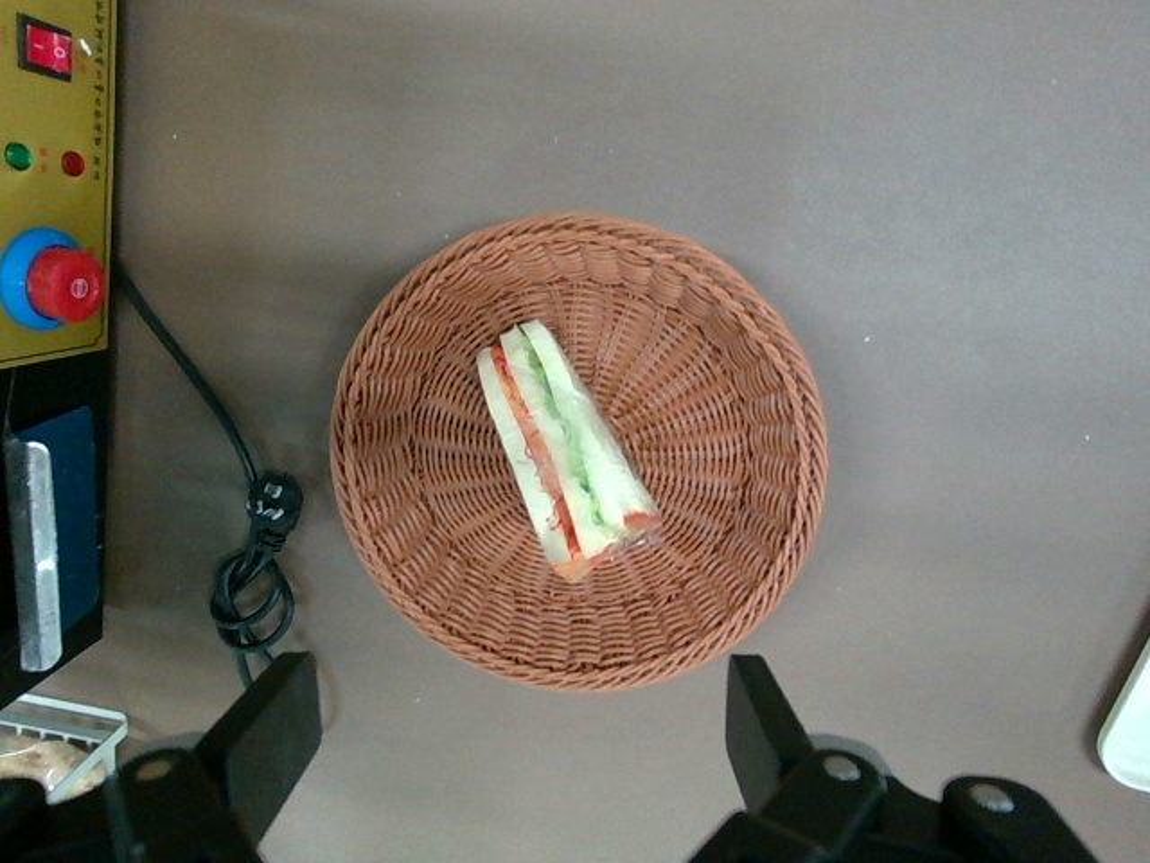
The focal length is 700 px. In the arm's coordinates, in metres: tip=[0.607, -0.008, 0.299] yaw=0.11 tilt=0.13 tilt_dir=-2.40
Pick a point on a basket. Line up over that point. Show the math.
Basket: pixel (701, 378)
Going straight down, the gripper lands at: (596, 445)
Offset right in the image ~ 0.059 m
Offset up in the image ~ 0.024 m
Image right, in the arm's axes = (cos(yaw), sin(yaw)) = (cos(0.11), sin(0.11)) = (0.994, 0.110)
Image up, in the arm's axes = (-sin(yaw), cos(yaw)) = (-0.110, 0.994)
Move = offset right * image right + offset up * image up = 0.059 * (0.994, 0.110) + 0.024 * (-0.110, 0.994) = (0.056, 0.030) m
New position = tip + move = (0.607, -0.008) + (0.056, 0.030) = (0.663, 0.022) m
Length of the move = sqrt(0.056**2 + 0.030**2) = 0.064 m
Already lined up (within 0.02 m)? 0.064 >= 0.02, so no
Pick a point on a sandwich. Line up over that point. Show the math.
Sandwich: pixel (593, 511)
Going straight down, the gripper lands at: (596, 445)
Offset right in the image ~ 0.001 m
Offset up in the image ~ -0.027 m
Image right, in the arm's axes = (cos(yaw), sin(yaw)) = (cos(0.11), sin(0.11)) = (0.994, 0.110)
Image up, in the arm's axes = (-sin(yaw), cos(yaw)) = (-0.110, 0.994)
Move = offset right * image right + offset up * image up = 0.001 * (0.994, 0.110) + (-0.027) * (-0.110, 0.994) = (0.004, -0.027) m
New position = tip + move = (0.607, -0.008) + (0.004, -0.027) = (0.611, -0.035) m
Length of the move = sqrt(0.004**2 + (-0.027)**2) = 0.027 m
Already lined up (within 0.02 m)? 0.027 >= 0.02, so no
